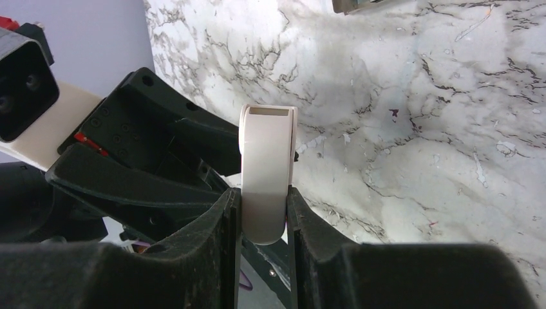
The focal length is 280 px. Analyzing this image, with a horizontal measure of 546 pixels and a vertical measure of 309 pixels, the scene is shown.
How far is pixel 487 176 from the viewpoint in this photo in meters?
0.150

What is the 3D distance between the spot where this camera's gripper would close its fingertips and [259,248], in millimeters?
290

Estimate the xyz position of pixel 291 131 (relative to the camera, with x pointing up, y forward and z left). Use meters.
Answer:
(0.011, 0.127, -0.008)

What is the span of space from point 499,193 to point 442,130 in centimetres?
4.4

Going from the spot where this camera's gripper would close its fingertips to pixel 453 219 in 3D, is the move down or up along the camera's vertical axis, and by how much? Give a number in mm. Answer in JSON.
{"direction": "down", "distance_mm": 20}

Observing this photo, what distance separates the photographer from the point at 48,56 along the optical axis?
0.158 m

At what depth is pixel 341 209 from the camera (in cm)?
25.0

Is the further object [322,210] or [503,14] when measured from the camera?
[322,210]

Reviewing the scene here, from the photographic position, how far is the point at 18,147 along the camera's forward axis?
147 millimetres

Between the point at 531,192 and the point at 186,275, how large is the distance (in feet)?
0.550

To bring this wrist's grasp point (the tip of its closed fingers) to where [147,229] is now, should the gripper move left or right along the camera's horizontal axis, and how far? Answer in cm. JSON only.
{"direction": "left", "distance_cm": 7.2}

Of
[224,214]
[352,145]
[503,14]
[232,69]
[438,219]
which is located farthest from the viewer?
[232,69]

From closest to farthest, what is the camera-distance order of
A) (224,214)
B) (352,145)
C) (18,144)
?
(224,214)
(18,144)
(352,145)

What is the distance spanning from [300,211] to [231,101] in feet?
0.889

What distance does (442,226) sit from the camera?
0.588 ft

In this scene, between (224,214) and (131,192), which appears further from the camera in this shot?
(131,192)

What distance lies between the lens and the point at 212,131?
7.40 inches

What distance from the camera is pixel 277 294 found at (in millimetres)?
417

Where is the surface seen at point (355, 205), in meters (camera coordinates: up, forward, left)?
(-0.041, 0.235, -0.068)

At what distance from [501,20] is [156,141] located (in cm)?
20.3

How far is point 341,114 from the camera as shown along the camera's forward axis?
217 millimetres

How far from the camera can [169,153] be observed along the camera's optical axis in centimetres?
20.0

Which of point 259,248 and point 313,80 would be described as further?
point 259,248

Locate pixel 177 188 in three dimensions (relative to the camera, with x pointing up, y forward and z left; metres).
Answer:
(-0.019, 0.157, 0.055)

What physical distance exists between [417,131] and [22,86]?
0.220 metres

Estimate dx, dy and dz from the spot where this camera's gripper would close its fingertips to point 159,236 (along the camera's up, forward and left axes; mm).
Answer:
(-32, 26, 67)

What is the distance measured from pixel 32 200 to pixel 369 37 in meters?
0.254
